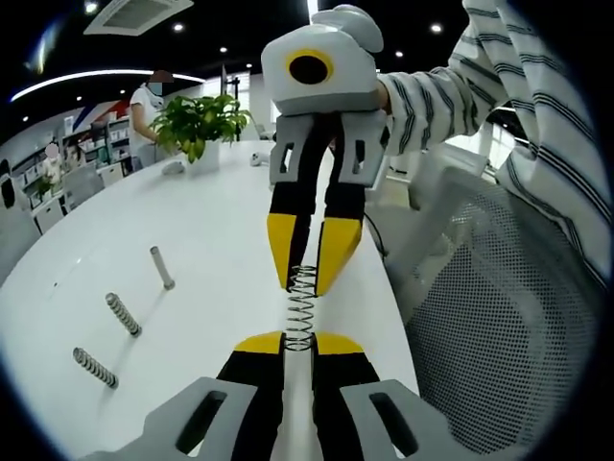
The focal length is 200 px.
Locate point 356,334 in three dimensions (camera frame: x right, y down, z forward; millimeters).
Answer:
(53, 93, 179)

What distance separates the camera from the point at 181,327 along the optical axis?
6.74 inches

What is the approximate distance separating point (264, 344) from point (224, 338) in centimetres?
11.1

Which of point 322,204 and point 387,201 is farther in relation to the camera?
point 387,201

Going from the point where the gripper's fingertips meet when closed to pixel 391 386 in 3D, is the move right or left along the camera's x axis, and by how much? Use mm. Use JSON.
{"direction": "right", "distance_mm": 27}

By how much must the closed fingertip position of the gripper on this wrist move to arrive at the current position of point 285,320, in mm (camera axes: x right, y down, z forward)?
(-21, 23, 78)

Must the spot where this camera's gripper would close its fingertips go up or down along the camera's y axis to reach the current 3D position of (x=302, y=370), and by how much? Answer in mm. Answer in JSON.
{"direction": "down", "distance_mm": 53}

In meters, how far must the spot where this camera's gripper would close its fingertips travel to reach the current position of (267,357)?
0.05

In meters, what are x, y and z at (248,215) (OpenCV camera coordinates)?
(-0.104, -0.047, 0.386)

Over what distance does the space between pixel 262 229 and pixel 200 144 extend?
0.49m

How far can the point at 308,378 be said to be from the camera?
0.14 metres

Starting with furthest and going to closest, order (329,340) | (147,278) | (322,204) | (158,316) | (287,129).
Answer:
(322,204) > (147,278) > (158,316) > (287,129) > (329,340)

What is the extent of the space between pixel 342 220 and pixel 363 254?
0.630 ft

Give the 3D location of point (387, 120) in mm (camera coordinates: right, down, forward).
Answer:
(59, -83, 115)

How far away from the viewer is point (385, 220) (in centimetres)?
101.8

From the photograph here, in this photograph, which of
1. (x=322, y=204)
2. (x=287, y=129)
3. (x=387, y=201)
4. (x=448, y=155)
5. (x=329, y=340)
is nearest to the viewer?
(x=329, y=340)

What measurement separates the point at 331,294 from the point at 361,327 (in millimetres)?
53

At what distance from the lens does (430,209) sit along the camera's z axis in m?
0.22

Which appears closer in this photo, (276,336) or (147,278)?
(276,336)

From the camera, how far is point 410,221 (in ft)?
3.37

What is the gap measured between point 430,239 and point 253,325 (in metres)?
0.23

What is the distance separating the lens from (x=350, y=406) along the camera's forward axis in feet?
0.14

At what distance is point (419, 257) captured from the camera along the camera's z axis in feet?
0.78

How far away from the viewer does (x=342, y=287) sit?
0.23 meters

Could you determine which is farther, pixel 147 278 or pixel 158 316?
pixel 147 278

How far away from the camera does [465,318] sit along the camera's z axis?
0.483 feet

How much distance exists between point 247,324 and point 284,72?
0.703 ft
